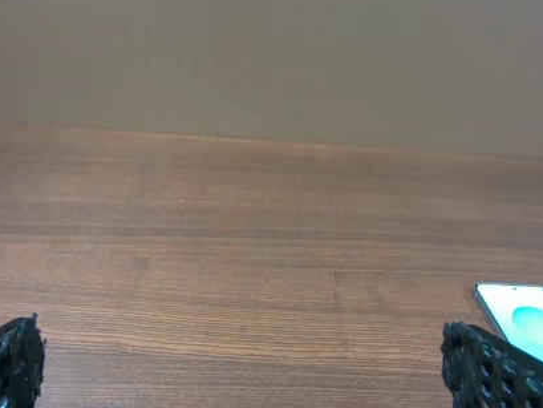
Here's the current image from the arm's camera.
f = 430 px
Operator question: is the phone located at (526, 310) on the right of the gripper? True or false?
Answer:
true
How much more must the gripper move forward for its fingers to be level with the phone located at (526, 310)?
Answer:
196 mm
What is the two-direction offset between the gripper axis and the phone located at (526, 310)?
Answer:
right: 222 mm, down: 166 mm
